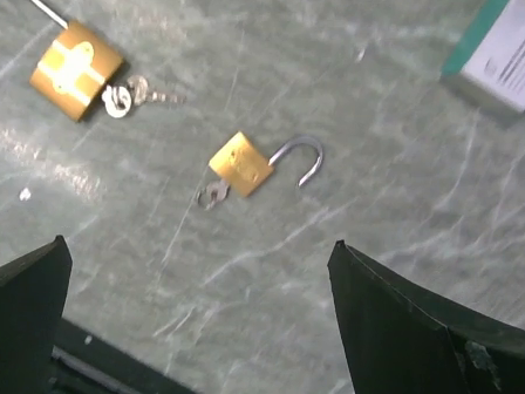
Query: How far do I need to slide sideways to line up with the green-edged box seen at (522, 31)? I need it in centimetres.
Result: That's 18.9 cm right.
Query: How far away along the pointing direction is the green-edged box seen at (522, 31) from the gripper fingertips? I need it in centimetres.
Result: 17.1 cm more.
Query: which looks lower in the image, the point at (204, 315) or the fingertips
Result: In the image, the point at (204, 315) appears lower than the fingertips.
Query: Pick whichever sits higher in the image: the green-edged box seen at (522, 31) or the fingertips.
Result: The green-edged box seen at (522, 31) is higher in the image.
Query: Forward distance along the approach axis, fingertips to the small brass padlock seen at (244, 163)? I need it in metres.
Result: That'd be 0.143 m.
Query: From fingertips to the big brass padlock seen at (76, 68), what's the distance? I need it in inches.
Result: The gap is 8.5 in.
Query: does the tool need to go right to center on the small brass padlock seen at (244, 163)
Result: yes
